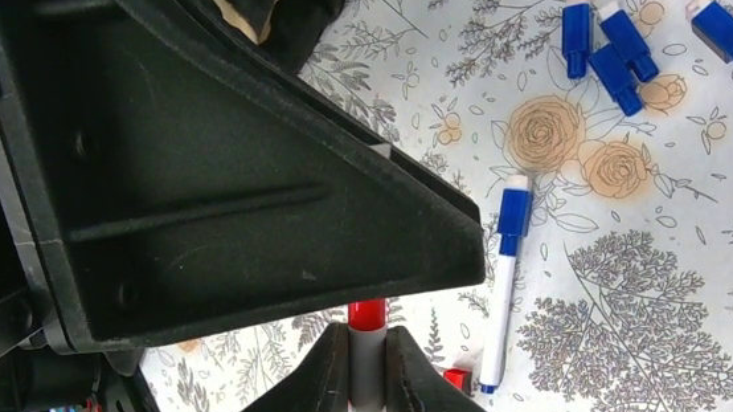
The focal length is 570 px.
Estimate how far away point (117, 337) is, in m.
0.109
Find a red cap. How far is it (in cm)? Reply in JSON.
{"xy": [364, 321], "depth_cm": 13.3}
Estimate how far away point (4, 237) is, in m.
0.107
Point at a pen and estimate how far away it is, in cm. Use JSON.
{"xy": [516, 194], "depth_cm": 28.5}
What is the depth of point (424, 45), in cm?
32.8
